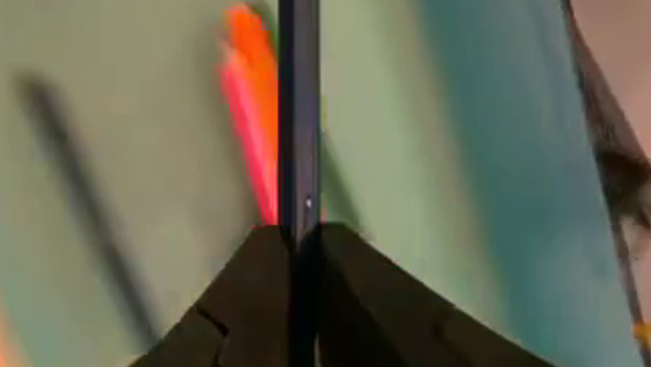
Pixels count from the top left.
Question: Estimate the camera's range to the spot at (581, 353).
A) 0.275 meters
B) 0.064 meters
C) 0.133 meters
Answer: A)

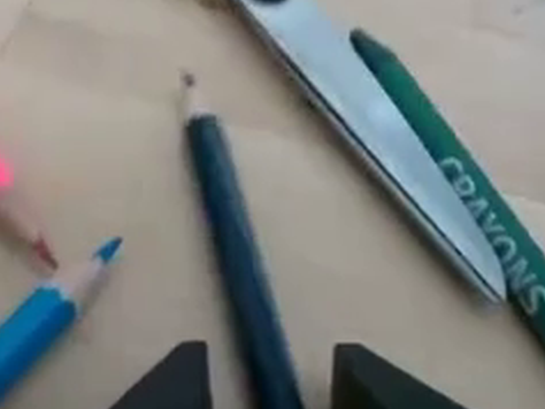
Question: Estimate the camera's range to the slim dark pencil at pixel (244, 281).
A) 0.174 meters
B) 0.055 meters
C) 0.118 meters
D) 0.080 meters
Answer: C)

